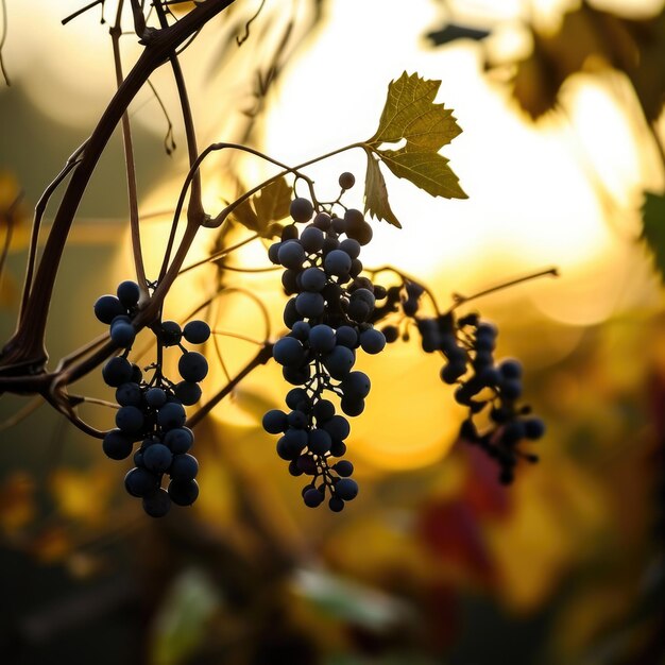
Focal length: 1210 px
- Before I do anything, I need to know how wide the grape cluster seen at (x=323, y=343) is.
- Looks like 46 mm.
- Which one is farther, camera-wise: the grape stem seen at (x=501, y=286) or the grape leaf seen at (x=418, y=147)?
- I think the grape stem.
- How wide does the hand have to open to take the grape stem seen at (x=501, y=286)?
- roughly 3 mm
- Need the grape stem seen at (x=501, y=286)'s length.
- around 64 mm
